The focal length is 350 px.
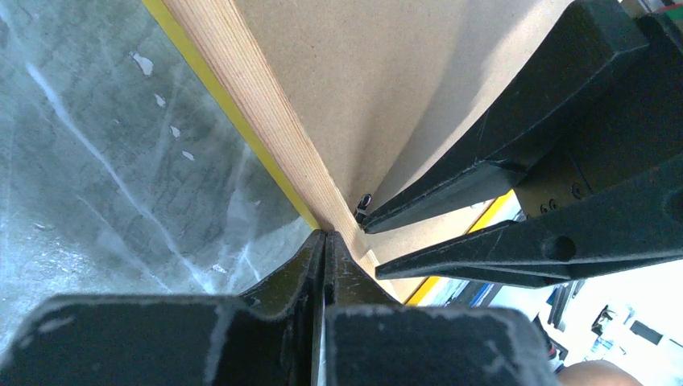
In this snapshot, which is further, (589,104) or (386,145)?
(386,145)

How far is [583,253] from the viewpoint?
0.101 meters

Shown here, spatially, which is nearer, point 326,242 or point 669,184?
point 669,184

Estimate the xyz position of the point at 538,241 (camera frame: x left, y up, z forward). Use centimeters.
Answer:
(-6.4, -1.5, 11.1)

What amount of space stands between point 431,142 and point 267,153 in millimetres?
101

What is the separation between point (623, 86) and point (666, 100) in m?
0.012

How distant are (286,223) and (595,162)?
0.121m

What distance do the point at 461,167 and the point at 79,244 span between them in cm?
13.2

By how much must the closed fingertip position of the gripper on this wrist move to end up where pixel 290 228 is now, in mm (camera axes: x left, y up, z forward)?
(17, 2, 10)

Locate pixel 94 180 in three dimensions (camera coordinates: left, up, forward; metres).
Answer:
(0.071, 0.004, 0.099)

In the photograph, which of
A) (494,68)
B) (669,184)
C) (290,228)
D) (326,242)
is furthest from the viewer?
(494,68)

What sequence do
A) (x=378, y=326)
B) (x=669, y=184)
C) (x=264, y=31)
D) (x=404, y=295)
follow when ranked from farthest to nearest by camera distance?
(x=404, y=295) → (x=264, y=31) → (x=669, y=184) → (x=378, y=326)

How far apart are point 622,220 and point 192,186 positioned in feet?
0.426

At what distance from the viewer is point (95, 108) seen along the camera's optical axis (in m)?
0.092

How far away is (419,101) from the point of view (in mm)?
163

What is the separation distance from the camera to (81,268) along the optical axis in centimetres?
10.8

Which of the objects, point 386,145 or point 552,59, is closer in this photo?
point 552,59

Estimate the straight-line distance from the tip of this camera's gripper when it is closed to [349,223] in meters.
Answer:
0.012

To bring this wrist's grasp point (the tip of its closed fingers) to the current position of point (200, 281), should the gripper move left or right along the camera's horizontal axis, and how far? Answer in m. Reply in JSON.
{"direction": "left", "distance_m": 0.050}

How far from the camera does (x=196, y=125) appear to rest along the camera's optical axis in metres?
0.111

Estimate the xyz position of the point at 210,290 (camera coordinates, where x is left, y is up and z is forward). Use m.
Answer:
(0.054, -0.040, 0.145)

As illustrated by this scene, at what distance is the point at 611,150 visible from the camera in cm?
11.0

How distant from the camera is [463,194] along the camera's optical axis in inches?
6.10

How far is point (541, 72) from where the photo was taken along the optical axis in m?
0.110

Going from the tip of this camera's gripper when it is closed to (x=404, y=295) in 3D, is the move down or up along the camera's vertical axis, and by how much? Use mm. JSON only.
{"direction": "down", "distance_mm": 53}

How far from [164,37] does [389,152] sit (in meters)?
0.102

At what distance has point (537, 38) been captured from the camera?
0.208m
